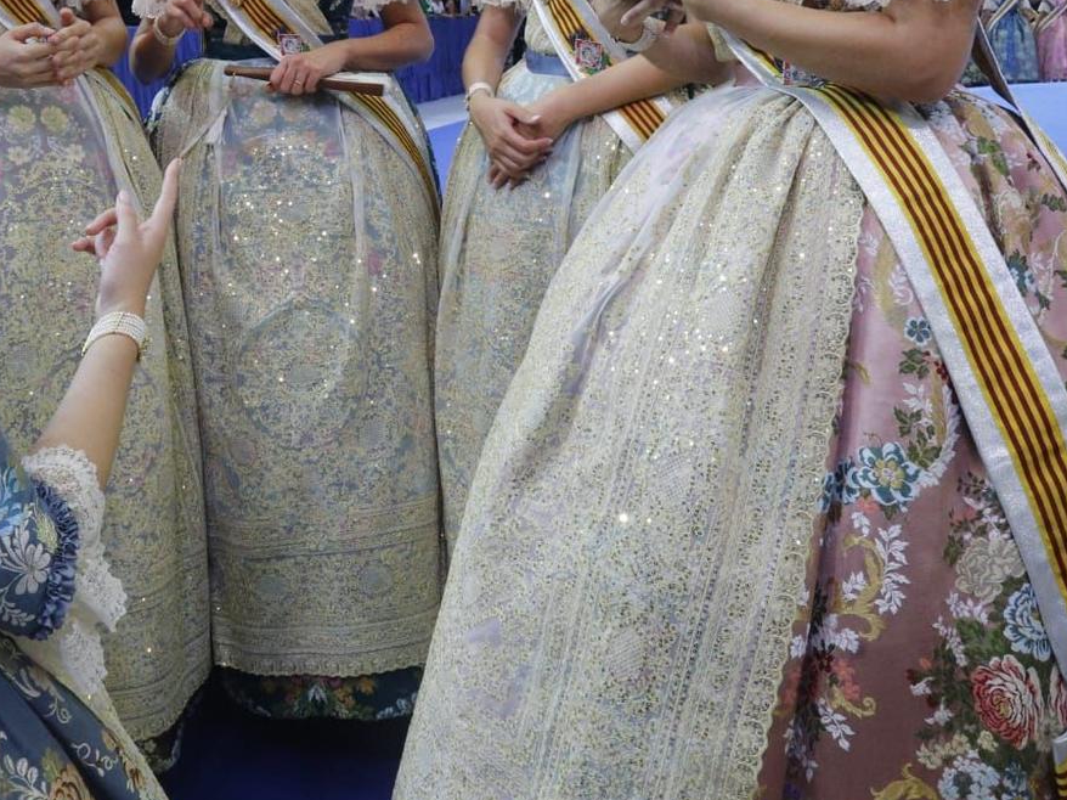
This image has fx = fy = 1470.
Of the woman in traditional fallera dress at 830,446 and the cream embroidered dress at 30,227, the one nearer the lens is the woman in traditional fallera dress.
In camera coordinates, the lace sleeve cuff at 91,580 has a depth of 1.26 metres.
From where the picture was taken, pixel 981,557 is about 1.32 metres away.
